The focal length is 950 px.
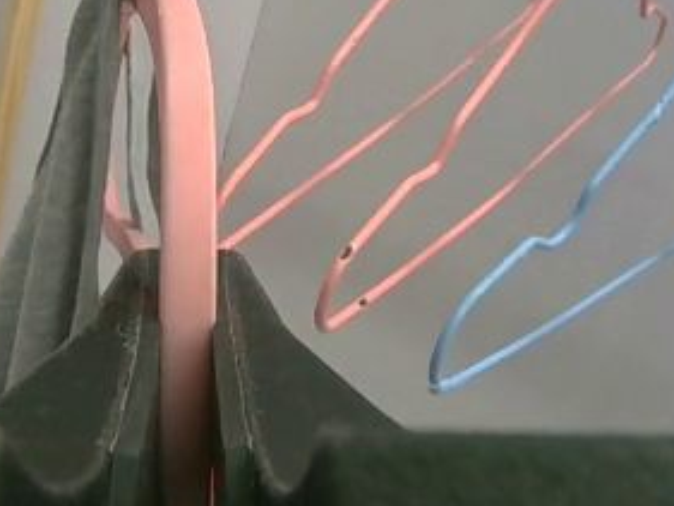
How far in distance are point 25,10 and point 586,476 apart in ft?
1.988

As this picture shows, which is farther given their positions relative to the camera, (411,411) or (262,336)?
(411,411)

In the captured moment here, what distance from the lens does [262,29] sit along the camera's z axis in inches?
33.42

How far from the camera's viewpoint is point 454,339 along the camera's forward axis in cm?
81.4

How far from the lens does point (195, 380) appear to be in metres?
0.105

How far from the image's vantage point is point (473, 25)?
2.428 feet

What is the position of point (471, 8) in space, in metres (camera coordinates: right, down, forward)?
(0.103, -0.190, 0.738)

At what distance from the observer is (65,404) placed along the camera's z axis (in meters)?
0.085

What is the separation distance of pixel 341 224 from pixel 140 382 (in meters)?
0.763

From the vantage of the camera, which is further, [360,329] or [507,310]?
[360,329]

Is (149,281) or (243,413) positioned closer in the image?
(243,413)

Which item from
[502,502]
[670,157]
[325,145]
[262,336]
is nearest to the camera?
[502,502]

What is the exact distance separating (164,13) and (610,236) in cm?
64.1

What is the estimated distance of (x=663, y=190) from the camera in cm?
69.9

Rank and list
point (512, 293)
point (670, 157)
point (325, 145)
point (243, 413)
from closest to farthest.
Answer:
point (243, 413) < point (670, 157) < point (512, 293) < point (325, 145)

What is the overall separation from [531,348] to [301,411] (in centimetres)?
71.9

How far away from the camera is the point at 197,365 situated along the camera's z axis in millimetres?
106

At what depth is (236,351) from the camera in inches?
3.98

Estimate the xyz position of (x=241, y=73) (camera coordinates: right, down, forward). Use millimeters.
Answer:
(-90, -168, 867)

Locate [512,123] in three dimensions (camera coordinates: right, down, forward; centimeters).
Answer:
(13.2, -10.1, 74.4)

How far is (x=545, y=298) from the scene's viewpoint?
2.514 ft

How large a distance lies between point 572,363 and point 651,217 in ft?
0.438
